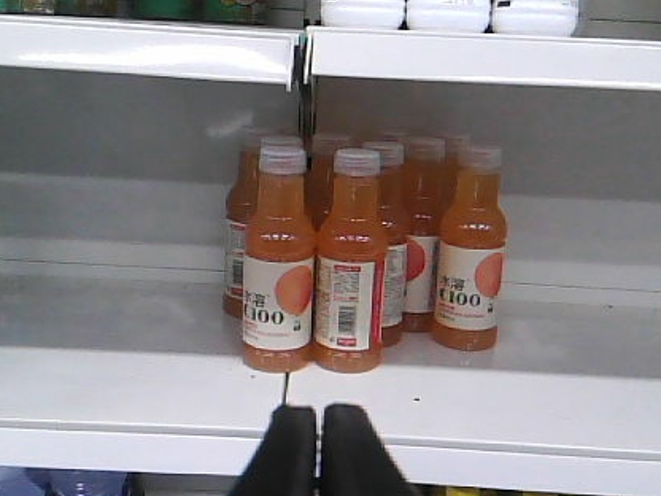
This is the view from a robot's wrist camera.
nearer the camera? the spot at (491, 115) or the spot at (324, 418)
spot at (324, 418)
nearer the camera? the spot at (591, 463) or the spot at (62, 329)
spot at (591, 463)
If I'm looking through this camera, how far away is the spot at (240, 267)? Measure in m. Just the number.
0.800
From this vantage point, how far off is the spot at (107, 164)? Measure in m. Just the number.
0.891
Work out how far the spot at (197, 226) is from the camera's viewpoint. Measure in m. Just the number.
0.908
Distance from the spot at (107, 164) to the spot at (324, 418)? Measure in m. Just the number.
0.826
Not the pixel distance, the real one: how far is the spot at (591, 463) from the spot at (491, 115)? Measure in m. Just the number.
0.419
